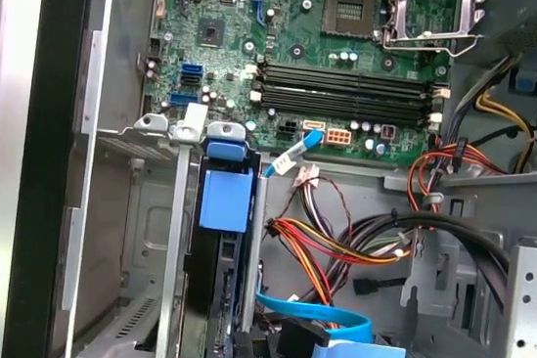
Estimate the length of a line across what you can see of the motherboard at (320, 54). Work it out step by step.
True span ≈ 24.3 cm
Opposite edges: (150, 40), (448, 65)
Apparent span = √((448 − 150)² + (65 − 40)²) = 299 px
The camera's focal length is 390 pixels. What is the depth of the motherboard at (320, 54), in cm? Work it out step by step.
Distance = focal length × true span ÷ apparent span = 390 × 24.3 ÷ 299 = 31.7 cm
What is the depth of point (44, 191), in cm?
16.0
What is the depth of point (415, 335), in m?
0.321
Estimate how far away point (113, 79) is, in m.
0.250
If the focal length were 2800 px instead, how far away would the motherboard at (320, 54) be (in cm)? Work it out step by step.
Distance = focal length × true span ÷ apparent span = 2800 × 24.3 ÷ 299 = 227.6 cm
